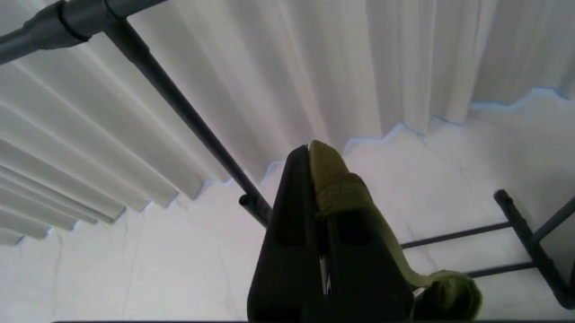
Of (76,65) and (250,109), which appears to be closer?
(76,65)

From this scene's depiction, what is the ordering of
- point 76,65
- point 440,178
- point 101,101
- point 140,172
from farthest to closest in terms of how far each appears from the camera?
1. point 140,172
2. point 440,178
3. point 101,101
4. point 76,65

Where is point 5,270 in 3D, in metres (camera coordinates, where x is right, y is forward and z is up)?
(-1.663, 1.694, -0.635)

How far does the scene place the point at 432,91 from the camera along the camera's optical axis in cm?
114.3

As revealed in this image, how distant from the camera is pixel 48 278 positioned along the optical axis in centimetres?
156.7

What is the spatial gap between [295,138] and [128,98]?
2.281 feet

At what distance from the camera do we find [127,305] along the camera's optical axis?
4.387 ft

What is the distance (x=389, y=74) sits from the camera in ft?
3.630

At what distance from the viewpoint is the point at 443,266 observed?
3.331 ft

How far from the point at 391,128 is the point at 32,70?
136.9cm

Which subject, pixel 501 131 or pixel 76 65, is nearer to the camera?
pixel 76 65

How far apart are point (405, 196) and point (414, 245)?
214mm

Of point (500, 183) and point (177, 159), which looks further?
point (177, 159)

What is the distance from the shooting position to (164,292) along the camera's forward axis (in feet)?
4.318

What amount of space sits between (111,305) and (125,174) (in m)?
0.627

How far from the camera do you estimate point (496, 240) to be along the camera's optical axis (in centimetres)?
103.2

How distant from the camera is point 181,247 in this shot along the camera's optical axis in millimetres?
1423

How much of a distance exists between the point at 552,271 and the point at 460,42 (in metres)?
0.809

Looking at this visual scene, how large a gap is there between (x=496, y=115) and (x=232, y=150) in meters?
1.192

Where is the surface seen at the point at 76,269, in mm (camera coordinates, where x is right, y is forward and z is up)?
(-1133, 1541, -574)

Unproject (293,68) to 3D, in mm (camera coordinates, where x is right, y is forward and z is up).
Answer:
(24, 1035, 339)

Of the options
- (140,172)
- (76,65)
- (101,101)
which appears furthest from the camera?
(140,172)

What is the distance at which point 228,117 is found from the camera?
119.0cm
